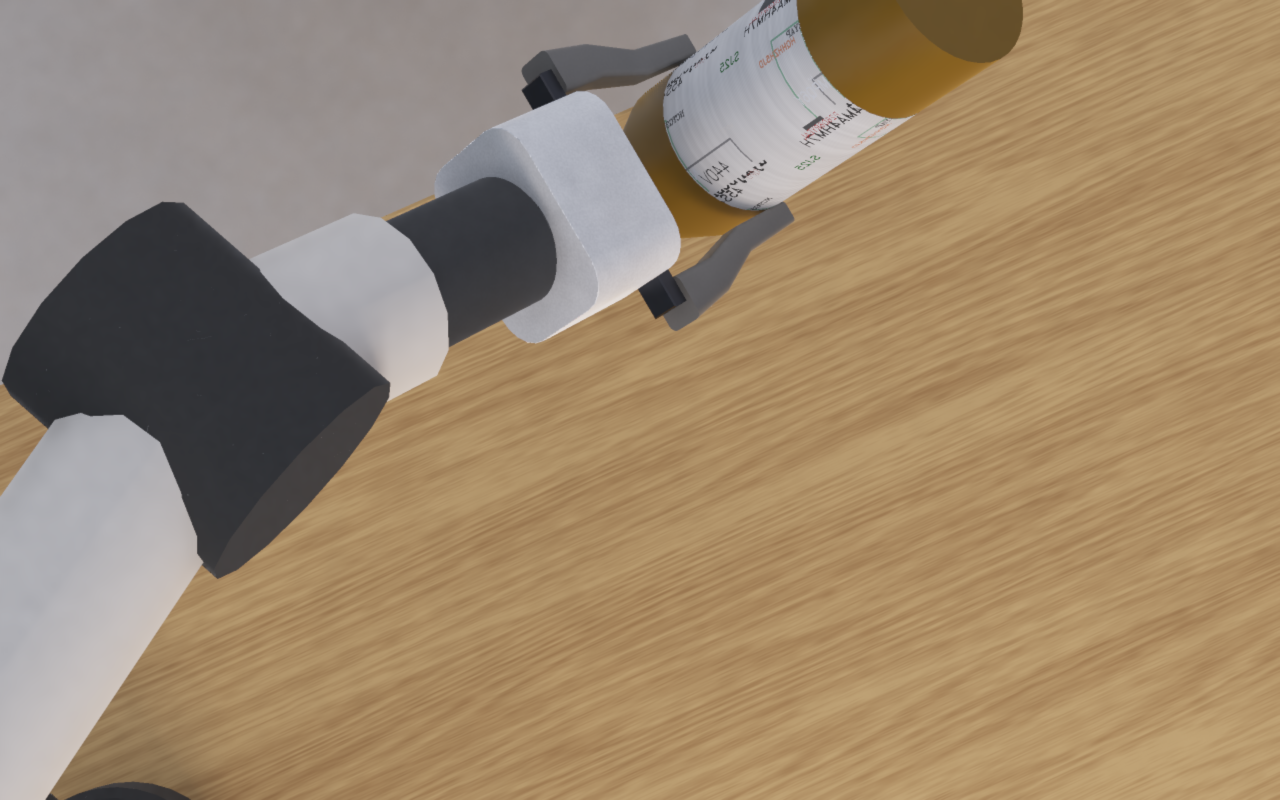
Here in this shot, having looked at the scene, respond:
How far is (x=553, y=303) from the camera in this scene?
2.170 feet

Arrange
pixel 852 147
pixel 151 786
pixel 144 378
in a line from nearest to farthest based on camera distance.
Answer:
pixel 144 378 → pixel 852 147 → pixel 151 786

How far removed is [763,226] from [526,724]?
28.3 centimetres

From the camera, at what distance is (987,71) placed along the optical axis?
0.924 meters

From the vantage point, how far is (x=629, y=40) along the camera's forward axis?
158.1 centimetres

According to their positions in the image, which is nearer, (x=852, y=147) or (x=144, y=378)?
(x=144, y=378)

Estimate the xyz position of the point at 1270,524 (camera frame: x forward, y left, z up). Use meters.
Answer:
(0.905, -0.275, -0.054)

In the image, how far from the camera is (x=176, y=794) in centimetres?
88.3

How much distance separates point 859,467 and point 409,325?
0.353 m

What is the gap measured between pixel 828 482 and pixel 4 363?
2.822 feet

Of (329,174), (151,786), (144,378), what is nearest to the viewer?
(144,378)

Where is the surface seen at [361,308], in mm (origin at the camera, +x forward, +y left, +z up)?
(586, 79, 26)

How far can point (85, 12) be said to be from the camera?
1583 mm

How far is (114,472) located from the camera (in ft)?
1.784

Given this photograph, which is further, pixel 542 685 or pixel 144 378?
pixel 542 685

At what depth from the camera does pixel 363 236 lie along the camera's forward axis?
603 mm

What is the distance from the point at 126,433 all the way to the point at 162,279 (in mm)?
42

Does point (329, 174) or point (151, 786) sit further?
point (329, 174)

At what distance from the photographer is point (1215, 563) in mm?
903

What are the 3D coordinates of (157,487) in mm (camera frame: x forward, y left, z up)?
(546, 127, -23)

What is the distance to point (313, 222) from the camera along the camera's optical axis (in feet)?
5.141

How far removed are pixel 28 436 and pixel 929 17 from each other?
470 mm

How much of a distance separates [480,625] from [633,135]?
0.264m
